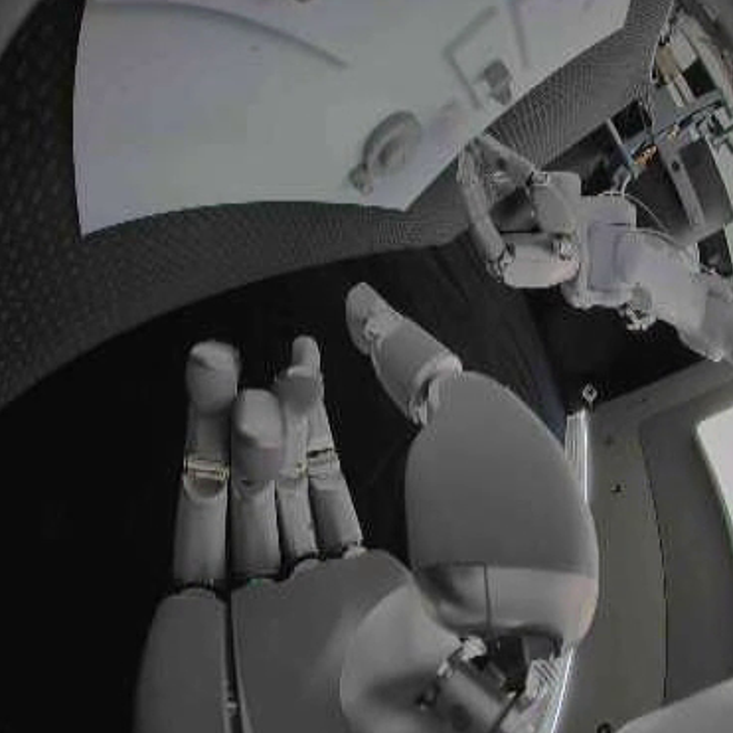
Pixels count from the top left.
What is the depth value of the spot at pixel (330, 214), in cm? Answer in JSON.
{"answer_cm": 29.0}
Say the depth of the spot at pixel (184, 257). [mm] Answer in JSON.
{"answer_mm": 188}
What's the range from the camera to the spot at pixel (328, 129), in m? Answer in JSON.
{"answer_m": 0.174}
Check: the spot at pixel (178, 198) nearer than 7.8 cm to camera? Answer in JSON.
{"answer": false}
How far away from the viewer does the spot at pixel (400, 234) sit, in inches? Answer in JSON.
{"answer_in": 19.4}
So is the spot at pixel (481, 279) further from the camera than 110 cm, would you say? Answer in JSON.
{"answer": true}
